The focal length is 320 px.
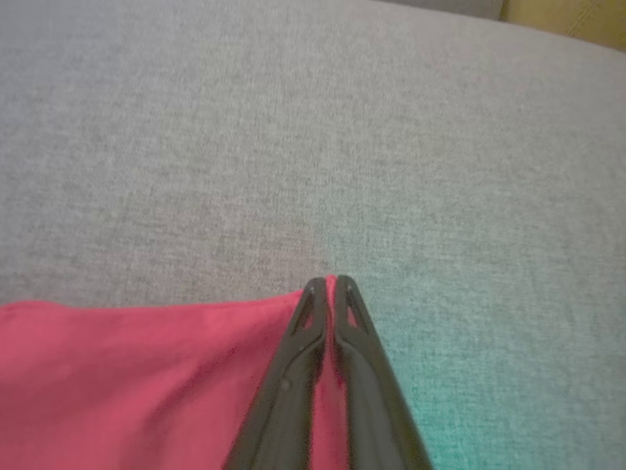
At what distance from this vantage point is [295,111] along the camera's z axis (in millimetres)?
142

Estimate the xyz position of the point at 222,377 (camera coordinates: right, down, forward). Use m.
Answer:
(-0.026, 0.040, 0.089)

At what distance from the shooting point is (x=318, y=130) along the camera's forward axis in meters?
0.139

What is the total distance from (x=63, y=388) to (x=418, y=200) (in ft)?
0.423

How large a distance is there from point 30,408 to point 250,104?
127 millimetres

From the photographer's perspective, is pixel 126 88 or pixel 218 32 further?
pixel 218 32

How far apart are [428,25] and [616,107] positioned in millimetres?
116

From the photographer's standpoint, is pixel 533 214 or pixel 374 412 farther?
pixel 533 214

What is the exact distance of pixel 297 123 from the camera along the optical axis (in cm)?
13.9

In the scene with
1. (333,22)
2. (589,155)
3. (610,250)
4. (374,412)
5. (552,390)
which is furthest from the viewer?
(333,22)

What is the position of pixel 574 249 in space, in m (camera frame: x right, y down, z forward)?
(0.108, 0.006, 0.126)

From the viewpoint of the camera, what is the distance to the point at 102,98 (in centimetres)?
13.6

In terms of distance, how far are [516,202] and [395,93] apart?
74mm

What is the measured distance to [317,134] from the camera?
0.137 metres

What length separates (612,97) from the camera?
178mm

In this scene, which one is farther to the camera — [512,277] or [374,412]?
[512,277]

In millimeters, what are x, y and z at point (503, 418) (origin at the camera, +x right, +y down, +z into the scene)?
(62, 60, 97)

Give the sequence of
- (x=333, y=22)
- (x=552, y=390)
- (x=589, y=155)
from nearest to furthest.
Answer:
(x=552, y=390) → (x=589, y=155) → (x=333, y=22)

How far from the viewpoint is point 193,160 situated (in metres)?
0.125

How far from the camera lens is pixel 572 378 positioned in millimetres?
104

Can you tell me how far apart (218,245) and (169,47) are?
10.4cm

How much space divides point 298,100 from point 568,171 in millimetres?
128

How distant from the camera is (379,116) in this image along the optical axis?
0.479 ft
